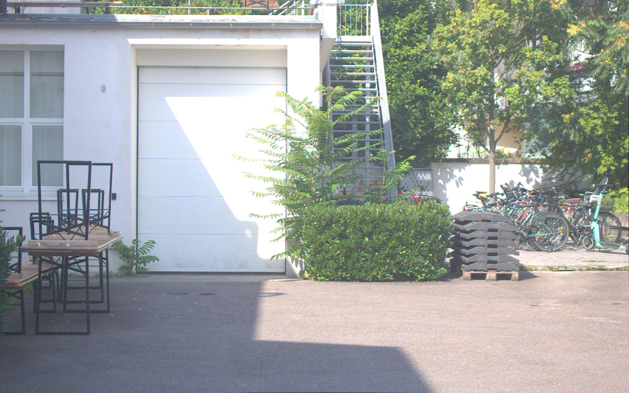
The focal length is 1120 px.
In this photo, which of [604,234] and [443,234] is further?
[604,234]

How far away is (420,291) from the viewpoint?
14688 millimetres

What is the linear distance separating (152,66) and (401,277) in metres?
5.60

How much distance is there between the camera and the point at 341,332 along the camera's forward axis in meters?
10.8

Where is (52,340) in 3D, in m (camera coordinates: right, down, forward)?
(-2.28, 1.29, 9.84)

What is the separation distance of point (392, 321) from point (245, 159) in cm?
726

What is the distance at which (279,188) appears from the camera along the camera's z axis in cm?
1837

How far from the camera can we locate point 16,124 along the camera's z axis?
58.9ft

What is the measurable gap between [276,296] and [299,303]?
2.48ft

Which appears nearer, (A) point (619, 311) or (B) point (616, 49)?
(A) point (619, 311)

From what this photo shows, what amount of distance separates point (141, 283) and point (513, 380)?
7.90 meters

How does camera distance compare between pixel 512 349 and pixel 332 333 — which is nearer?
pixel 512 349

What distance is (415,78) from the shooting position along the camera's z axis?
2819 centimetres

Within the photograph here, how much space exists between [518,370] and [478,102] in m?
15.9

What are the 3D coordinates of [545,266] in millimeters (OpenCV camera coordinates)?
(3703, 1160, 17823)

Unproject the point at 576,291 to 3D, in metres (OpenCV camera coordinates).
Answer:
(3.53, 1.32, 15.00)

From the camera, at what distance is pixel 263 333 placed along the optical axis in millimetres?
10575

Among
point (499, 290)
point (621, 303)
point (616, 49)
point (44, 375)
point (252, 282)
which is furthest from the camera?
point (616, 49)

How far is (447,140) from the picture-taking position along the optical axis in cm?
2885

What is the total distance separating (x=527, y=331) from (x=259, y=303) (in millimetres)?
3367

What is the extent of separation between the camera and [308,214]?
55.1ft

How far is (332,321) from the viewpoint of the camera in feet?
38.1

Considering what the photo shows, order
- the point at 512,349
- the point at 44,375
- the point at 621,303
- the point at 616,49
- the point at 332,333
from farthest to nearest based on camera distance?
1. the point at 616,49
2. the point at 621,303
3. the point at 332,333
4. the point at 512,349
5. the point at 44,375
